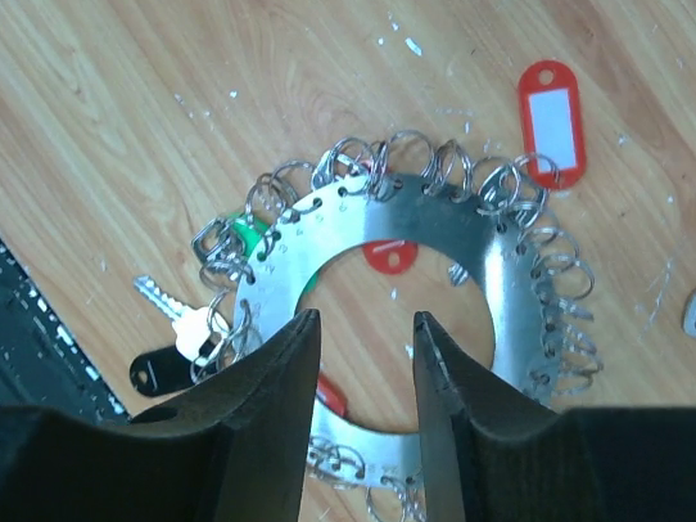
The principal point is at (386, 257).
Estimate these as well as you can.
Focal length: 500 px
What translation vector, in centimetres, points from the camera to the white label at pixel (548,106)? Axes: x right, y forward, z up.

6.3, 19.2, 5.8

Where would the key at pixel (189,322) be in the camera's coordinate system (x right, y forward, z up)? Give x, y, z in centimetres.

-9.2, 23.2, -3.0

